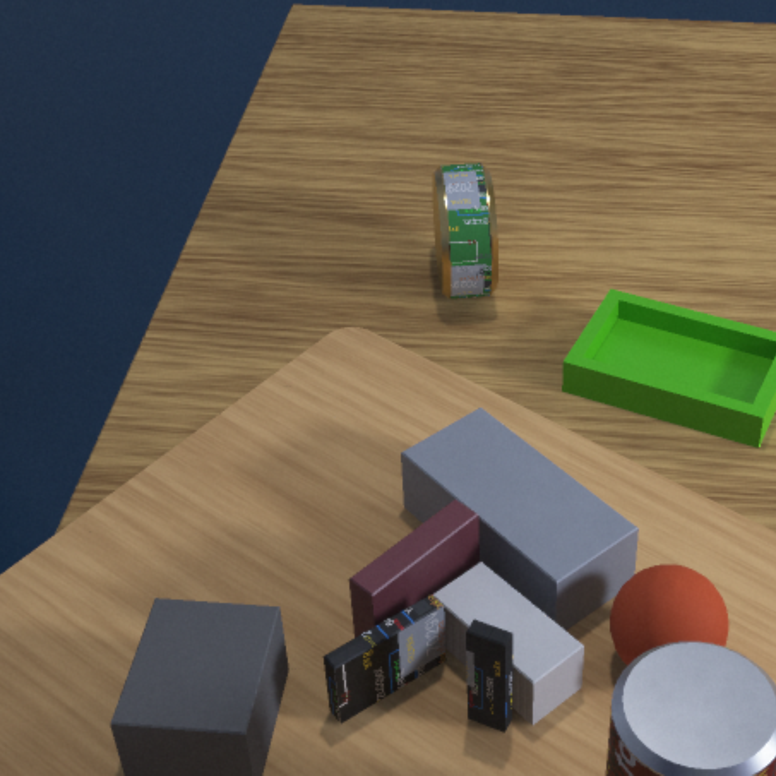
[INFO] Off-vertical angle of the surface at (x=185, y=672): 90 deg
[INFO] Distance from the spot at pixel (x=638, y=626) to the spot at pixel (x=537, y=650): 5 cm
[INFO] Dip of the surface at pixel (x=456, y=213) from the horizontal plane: 40 deg
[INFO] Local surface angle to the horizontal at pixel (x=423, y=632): 90 deg
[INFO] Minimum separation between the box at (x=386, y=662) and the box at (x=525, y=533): 5 cm
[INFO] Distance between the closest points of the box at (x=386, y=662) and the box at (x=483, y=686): 3 cm
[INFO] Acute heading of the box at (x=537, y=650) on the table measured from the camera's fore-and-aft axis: 37 deg
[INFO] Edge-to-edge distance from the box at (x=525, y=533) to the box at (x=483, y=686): 5 cm
